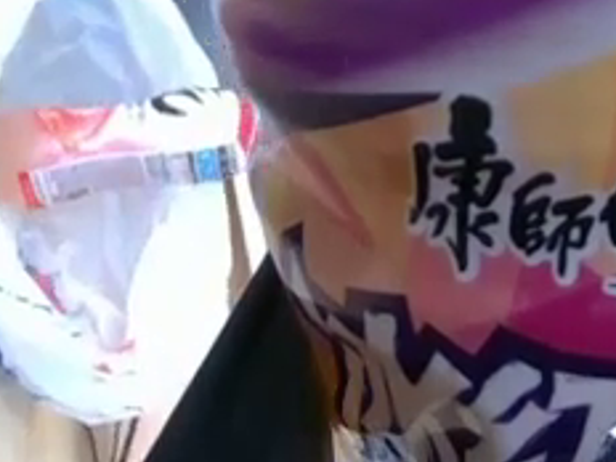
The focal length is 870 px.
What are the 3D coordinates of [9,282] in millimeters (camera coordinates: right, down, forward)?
(-157, 29, 499)

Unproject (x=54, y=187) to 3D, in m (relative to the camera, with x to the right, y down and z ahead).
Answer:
(-0.166, -0.028, 0.622)

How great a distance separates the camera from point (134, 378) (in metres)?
0.582

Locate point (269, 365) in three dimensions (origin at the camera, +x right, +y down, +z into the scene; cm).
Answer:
(-0.4, 1.5, 9.9)

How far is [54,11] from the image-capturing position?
24.53 inches

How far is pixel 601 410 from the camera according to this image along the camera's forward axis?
2.94 inches

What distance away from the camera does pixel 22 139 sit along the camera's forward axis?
24.18 inches

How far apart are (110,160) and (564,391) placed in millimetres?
573

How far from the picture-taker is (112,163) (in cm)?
62.4

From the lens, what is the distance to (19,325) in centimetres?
50.9

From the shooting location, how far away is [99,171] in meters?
0.625

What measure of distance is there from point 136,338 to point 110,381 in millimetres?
123

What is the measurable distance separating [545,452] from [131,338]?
629 millimetres

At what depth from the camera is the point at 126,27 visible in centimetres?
64.5

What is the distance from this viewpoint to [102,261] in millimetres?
724
